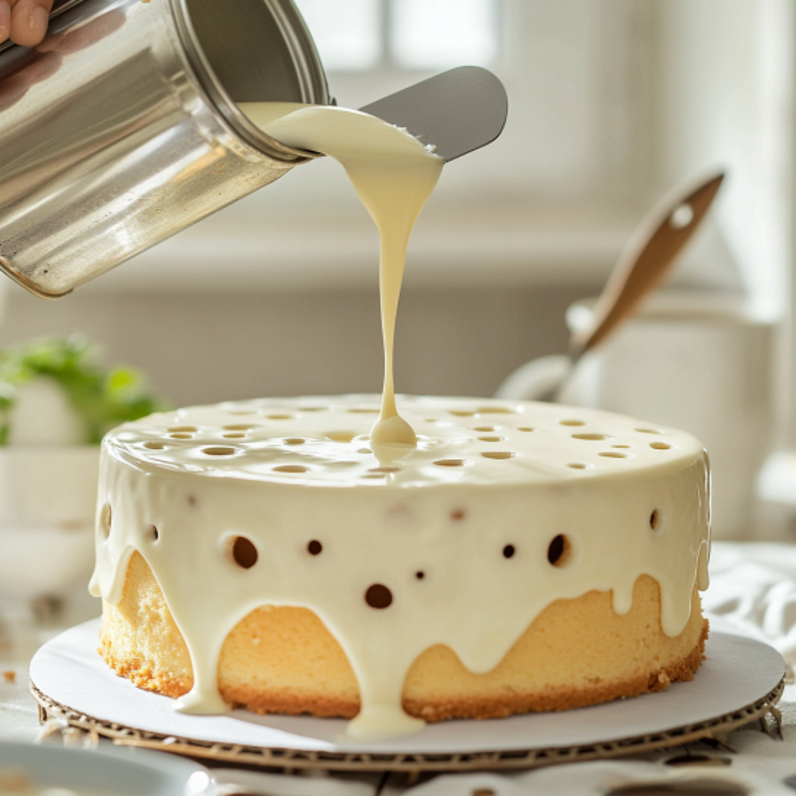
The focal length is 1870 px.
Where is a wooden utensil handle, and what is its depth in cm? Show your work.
Location: (646, 261)
Endpoints: (572, 357), (717, 174)
Apparent span = sqrt((717 - 572)^2 + (357 - 174)^2) = 233 px
Physical span: about 11.8 cm
Distance from the camera = focal length * physical span / apparent span = 1870 * 11.8 / 233 = 94.7 cm
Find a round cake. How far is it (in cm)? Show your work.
Location: (400, 558)
Endpoints: (97, 558), (707, 558)
Apparent span = 707 - 97 = 610 px
Physical span: about 19.8 cm
Distance from the camera = focal length * physical span / apparent span = 1870 * 19.8 / 610 = 60.7 cm
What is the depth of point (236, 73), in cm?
67.6
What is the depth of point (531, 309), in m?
1.29
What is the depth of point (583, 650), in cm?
60.8
